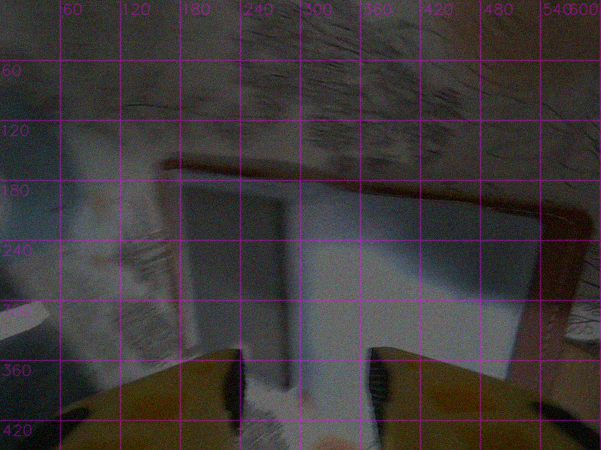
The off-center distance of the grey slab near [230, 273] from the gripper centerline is thirty-one millimetres to the left.
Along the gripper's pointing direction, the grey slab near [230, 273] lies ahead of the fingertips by sixty-one millimetres.
